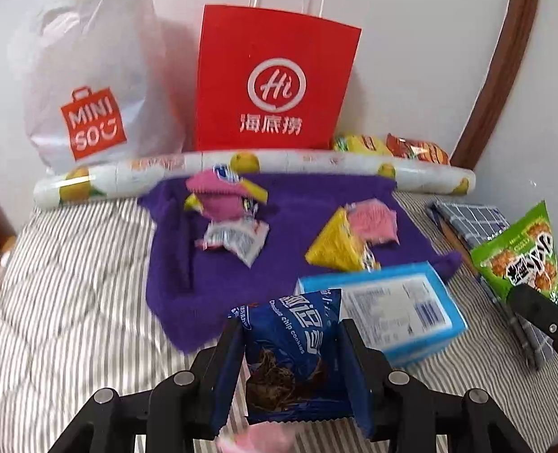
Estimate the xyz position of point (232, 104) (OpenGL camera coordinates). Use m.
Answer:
(-0.069, 0.180, -0.376)

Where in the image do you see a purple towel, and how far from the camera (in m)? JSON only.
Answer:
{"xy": [187, 267], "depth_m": 0.274}

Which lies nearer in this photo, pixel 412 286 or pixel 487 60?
pixel 412 286

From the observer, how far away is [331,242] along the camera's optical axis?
0.299 meters

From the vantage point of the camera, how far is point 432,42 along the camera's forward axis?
44.3cm

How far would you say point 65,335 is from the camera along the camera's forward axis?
0.199m

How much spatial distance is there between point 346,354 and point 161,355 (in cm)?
19.1

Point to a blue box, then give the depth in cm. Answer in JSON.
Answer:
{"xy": [403, 312], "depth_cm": 21.3}

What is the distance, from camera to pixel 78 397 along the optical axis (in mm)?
158

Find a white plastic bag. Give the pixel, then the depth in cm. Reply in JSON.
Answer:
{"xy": [102, 74], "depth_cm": 25.6}

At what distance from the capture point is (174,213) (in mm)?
295

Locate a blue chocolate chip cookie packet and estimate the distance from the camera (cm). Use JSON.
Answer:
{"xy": [291, 357], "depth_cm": 9.7}

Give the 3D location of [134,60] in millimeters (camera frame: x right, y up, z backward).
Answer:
(-180, 211, -265)

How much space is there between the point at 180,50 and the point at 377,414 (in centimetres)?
51.6

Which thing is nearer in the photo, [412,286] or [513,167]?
[412,286]

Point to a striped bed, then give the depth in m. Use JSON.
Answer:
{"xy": [70, 285], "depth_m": 0.243}

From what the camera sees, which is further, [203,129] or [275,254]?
[203,129]

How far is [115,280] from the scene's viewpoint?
26.3 cm

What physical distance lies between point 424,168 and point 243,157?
0.351 meters

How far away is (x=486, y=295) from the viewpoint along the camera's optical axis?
12.76 inches

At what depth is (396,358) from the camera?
19.2 centimetres

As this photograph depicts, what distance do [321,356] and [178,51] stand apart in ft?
1.606

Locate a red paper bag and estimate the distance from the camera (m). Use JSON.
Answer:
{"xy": [273, 83], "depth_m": 0.362}
